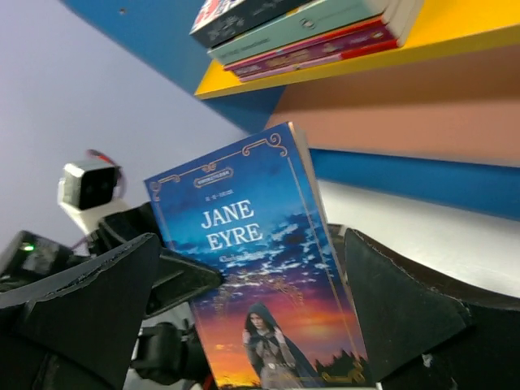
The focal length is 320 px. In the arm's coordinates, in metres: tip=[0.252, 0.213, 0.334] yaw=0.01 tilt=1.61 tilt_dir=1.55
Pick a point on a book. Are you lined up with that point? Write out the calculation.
Book: at (223, 19)
Where the gripper would land if lowered vertically: (423, 332)
Error right in the picture ≈ 0.005 m (as if seen from straight overhead; perspective puts the point's pixel left of the landing spot)
Error up in the picture ≈ 0.191 m
Picture right, in the arm's axes = (cos(yaw), sin(yaw)) = (cos(0.01), sin(0.01)) = (1.000, 0.010)
Picture up, in the arm's axes = (-sin(yaw), cos(yaw)) = (-0.010, 1.000)
Move = error right × picture right + error up × picture up = 0.005 × (1.000, 0.010) + 0.191 × (-0.010, 1.000) = (0.003, 0.191) m
Goal = tip + move = (0.252, 0.213) + (0.003, 0.191) = (0.255, 0.404) m
Distance to move = √(0.003² + 0.191²) = 0.191 m
Lined up (within 0.02 m)? 0.191 ≥ 0.02, so no
